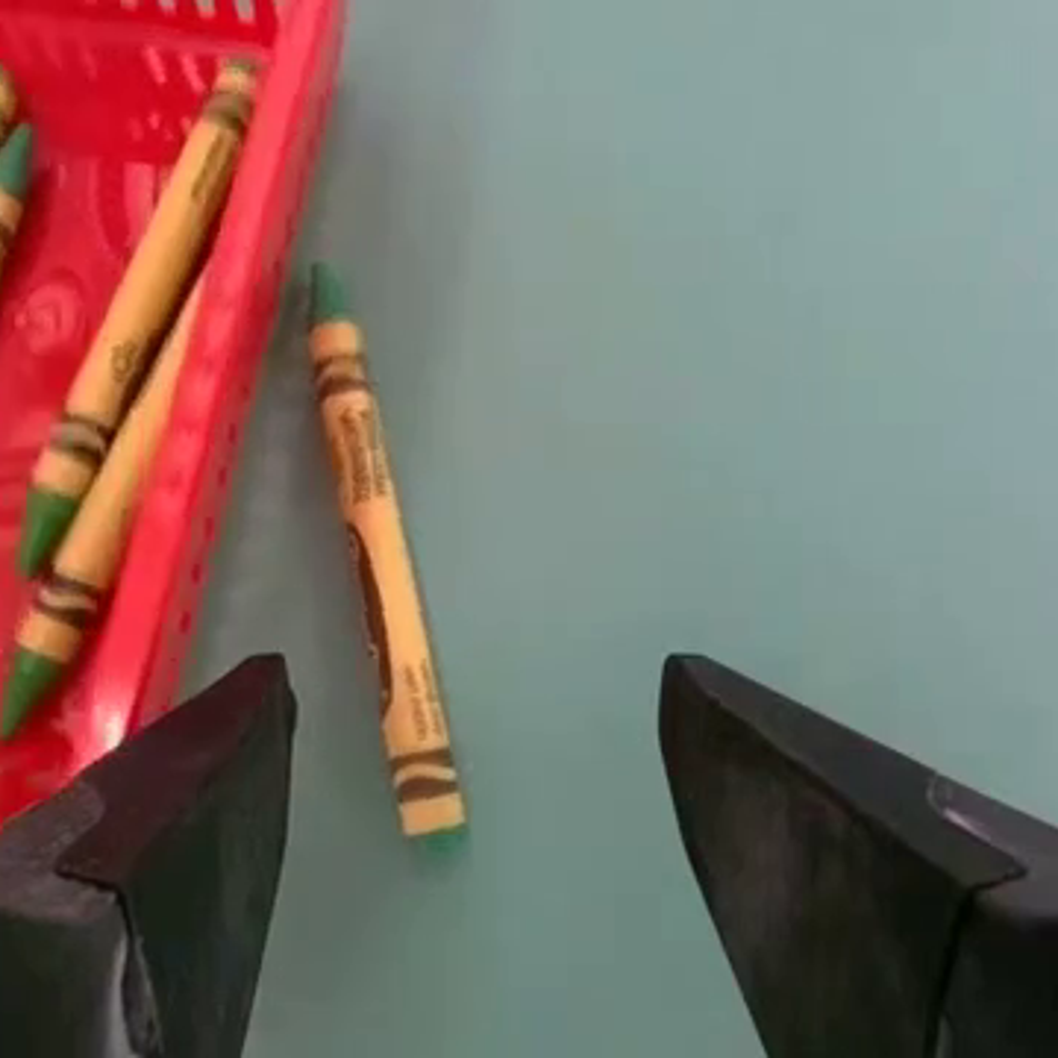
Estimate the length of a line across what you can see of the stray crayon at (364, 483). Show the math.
True size ≈ 10.3 cm
Opposite edges: (321, 268), (436, 835)
Size in the image = √((436 − 321)² + (835 − 268)²) = 579 px
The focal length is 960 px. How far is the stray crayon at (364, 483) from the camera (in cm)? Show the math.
Distance from the camera = focal length × true size ÷ size in the image = 960 × 10.3 ÷ 579 = 17.1 cm
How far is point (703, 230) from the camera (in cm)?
18.6
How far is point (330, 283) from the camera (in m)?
0.18
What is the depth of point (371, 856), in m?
0.15
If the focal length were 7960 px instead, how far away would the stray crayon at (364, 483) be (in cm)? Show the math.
Distance from the camera = focal length × true size ÷ size in the image = 7960 × 10.3 ÷ 579 = 141.6 cm
